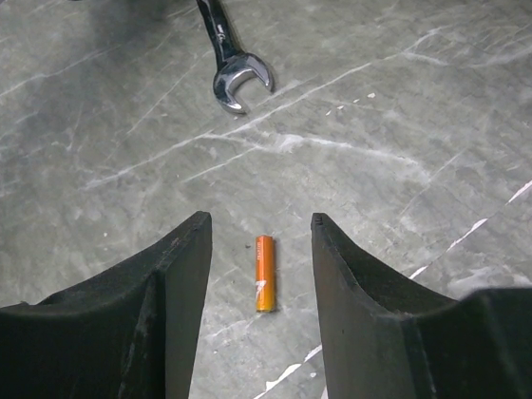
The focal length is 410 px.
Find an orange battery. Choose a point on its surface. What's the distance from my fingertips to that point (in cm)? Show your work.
Where the fingertips would meet: pixel (259, 221), depth ≈ 14.9 cm
Orange battery: pixel (266, 266), depth ≈ 23.8 cm
Forward = object depth − fingertip depth = 23.8 − 14.9 = 8.9 cm
Right of the fingertips ≈ 0.1 cm
Down from the fingertips ≈ 3.8 cm
Distance = √(forward² + right² + down²) = √(8.9² + 0.1² + 3.8²) = 9.7 cm
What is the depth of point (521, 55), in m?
0.241
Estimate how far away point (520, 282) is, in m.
0.200
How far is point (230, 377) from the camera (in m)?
0.230
